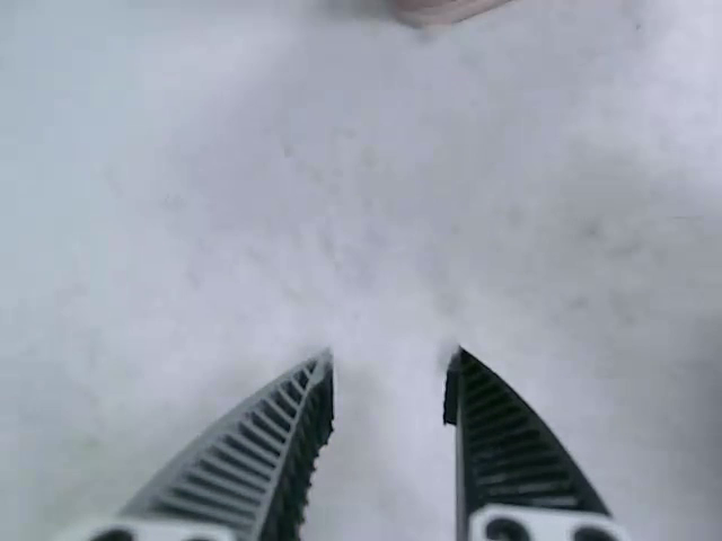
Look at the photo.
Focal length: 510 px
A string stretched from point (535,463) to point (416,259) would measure 3.8 in.
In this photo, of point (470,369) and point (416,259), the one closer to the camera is point (470,369).
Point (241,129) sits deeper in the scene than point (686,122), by 1.2 in.
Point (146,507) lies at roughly 3.2 in from the camera.
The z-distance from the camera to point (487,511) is 3.0 in.
